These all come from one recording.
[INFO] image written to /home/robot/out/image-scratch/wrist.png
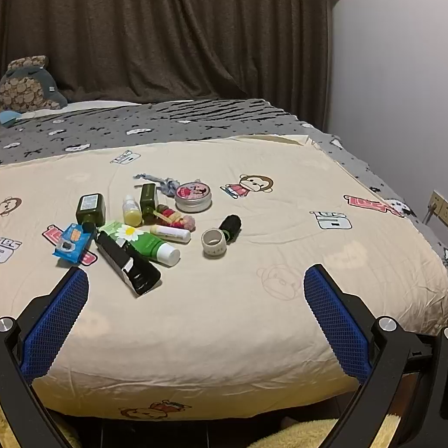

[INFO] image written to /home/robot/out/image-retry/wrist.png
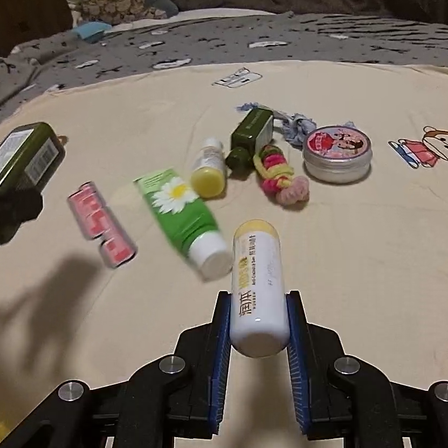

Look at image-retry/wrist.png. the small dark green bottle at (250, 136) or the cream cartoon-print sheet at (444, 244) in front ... cream cartoon-print sheet
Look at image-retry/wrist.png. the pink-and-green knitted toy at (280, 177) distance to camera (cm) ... 28.4
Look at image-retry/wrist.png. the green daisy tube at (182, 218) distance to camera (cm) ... 27.1
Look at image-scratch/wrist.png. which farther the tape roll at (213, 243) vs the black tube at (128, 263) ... tape roll
